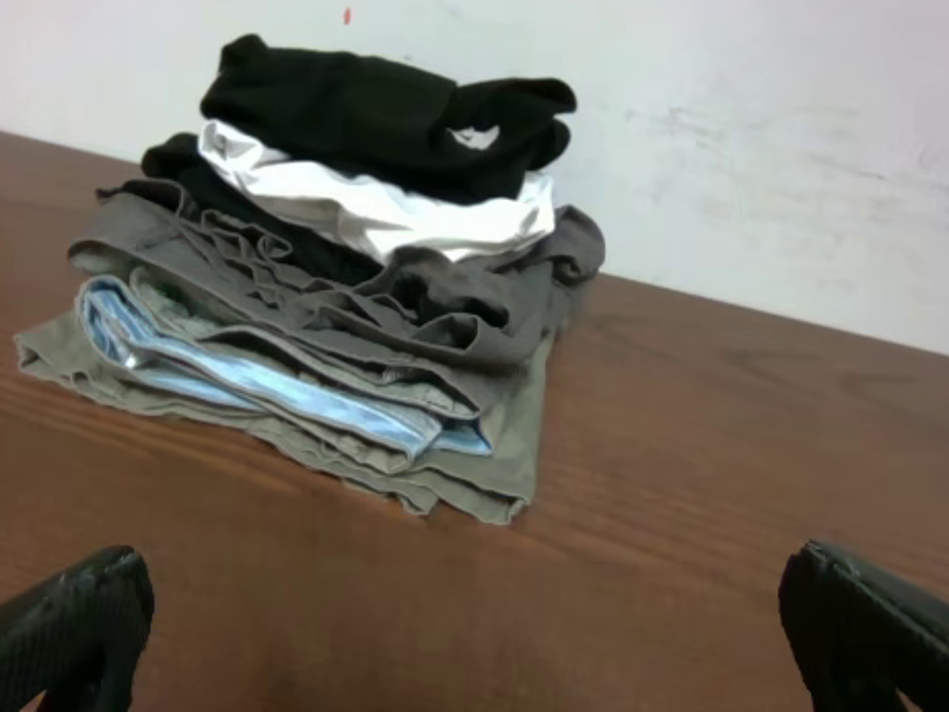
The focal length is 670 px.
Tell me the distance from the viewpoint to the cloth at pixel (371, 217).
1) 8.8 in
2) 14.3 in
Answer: 2)
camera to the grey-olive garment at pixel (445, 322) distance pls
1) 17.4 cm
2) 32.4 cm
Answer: 2)
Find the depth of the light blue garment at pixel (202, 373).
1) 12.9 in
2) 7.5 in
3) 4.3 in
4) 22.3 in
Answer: 1)
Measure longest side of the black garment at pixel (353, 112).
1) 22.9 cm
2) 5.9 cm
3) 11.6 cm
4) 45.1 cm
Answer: 1)
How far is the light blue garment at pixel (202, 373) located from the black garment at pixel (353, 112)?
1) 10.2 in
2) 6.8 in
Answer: 2)
